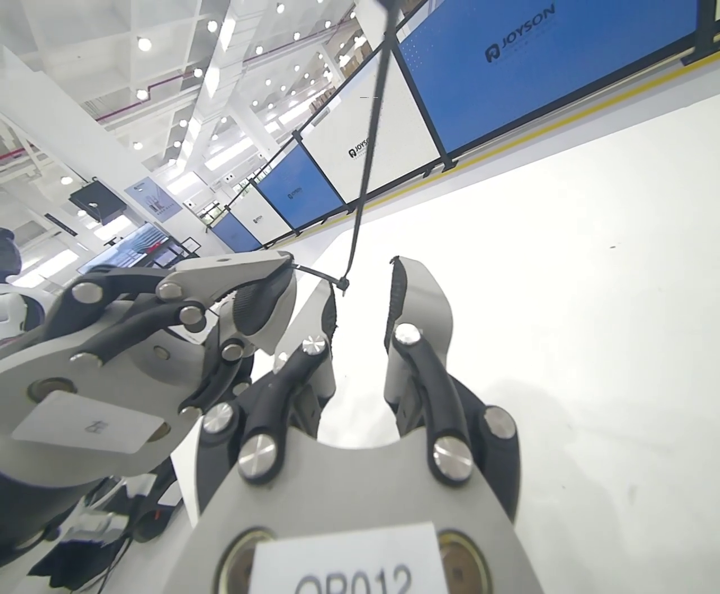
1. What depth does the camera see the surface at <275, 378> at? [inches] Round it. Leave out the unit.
3
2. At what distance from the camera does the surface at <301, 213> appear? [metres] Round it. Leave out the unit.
3.52
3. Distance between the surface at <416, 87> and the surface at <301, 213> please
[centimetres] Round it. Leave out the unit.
208
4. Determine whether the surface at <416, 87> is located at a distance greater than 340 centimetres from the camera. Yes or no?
No.
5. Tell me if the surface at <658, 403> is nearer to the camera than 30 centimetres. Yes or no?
Yes.
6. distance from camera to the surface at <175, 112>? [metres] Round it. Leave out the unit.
5.20
